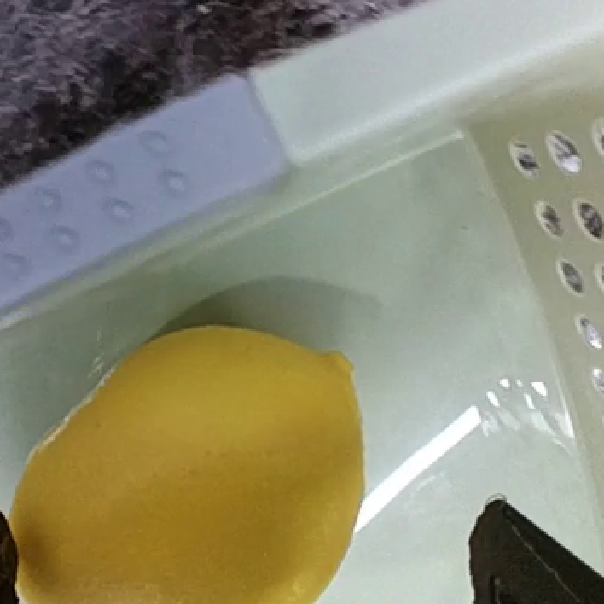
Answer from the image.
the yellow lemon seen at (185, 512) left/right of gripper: Left.
